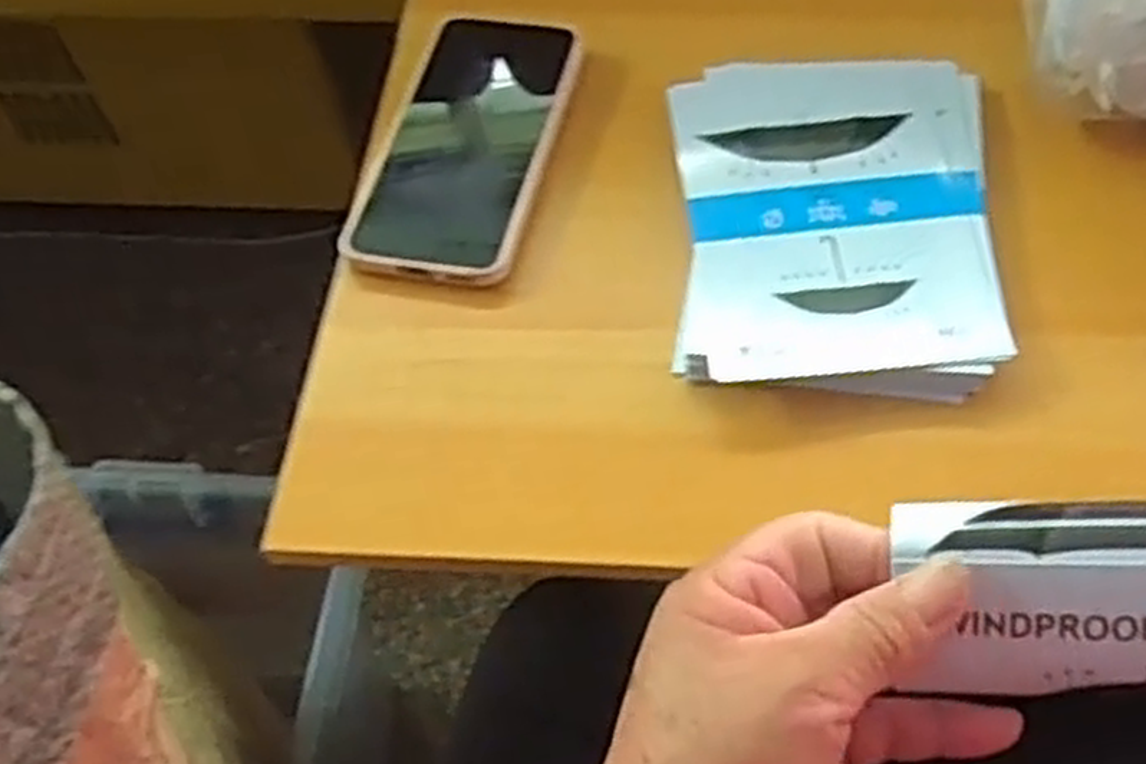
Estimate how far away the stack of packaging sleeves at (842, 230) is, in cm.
50.1
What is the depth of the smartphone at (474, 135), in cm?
53.3
